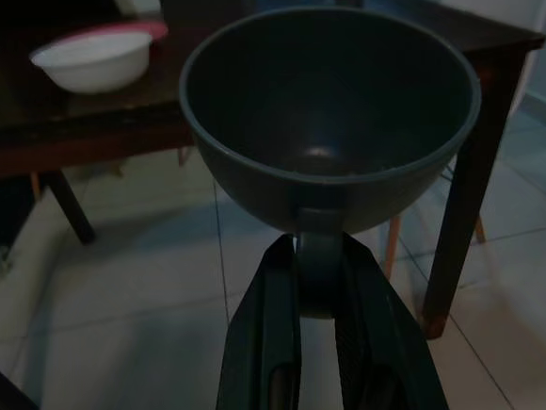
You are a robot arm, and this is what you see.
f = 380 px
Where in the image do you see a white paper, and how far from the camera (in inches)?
I can't answer that: there isn't a white paper in the photo.
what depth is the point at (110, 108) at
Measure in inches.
The camera sees the point at (110, 108) at a depth of 17.2 inches.
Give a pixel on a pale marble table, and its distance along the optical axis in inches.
I can't tell, because I don't see any pale marble table.
